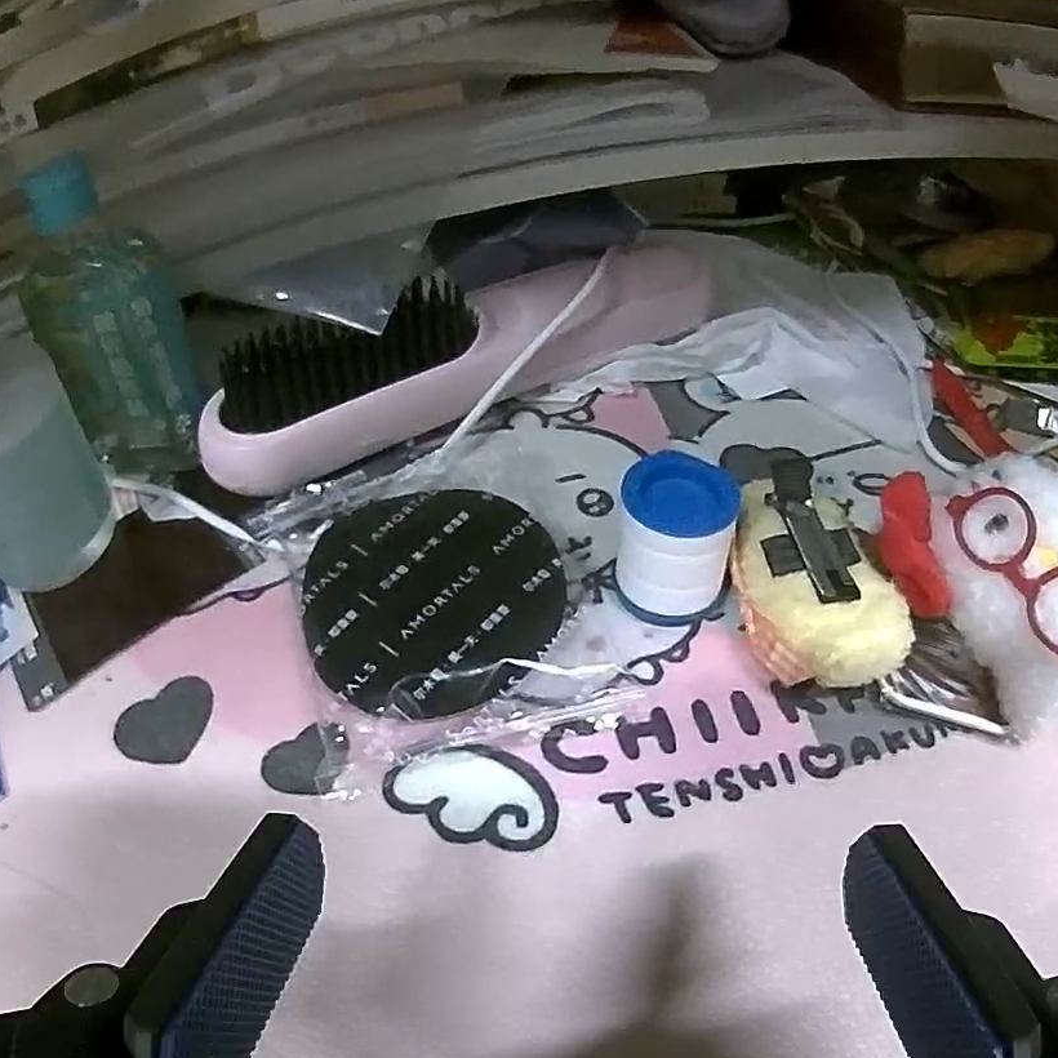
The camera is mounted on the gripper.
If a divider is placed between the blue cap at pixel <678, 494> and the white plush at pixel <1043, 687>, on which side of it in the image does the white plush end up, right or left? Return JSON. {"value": "right"}
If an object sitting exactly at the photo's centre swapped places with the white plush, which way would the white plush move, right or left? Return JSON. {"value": "left"}
